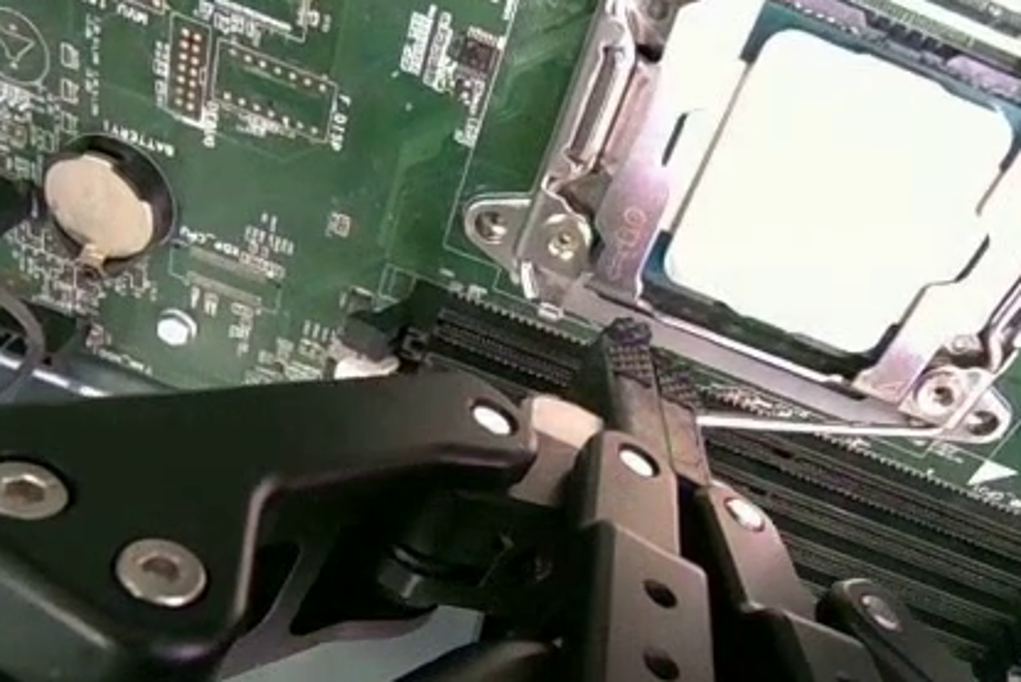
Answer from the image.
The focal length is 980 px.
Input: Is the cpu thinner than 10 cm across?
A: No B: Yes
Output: B: Yes
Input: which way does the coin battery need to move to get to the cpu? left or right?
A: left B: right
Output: B: right
